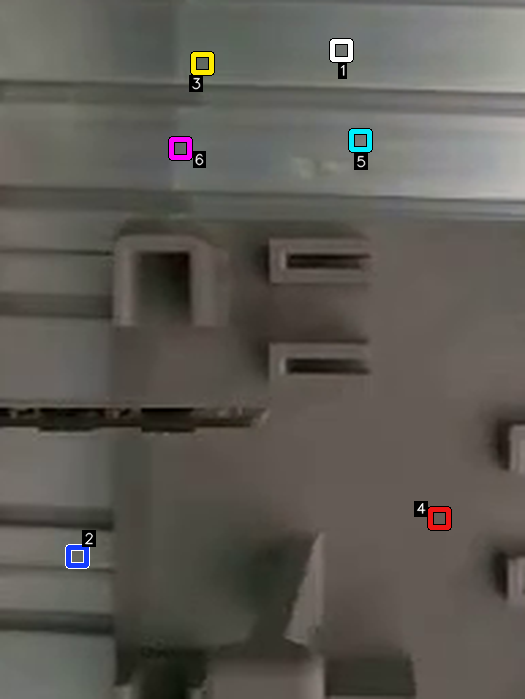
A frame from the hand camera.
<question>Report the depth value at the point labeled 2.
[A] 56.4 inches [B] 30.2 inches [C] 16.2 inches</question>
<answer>C</answer>
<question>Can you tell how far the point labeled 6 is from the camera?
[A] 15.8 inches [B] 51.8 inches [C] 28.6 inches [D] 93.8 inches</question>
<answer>A</answer>
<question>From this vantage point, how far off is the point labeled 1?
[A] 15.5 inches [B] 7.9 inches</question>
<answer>A</answer>
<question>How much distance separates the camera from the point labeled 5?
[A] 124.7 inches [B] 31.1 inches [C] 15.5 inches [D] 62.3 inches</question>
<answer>C</answer>
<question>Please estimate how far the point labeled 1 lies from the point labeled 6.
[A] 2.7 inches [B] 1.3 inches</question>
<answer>A</answer>
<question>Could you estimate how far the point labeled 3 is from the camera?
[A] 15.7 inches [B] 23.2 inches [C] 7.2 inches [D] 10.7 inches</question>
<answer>A</answer>
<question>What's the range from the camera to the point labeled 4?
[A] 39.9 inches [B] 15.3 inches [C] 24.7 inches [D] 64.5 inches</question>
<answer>B</answer>
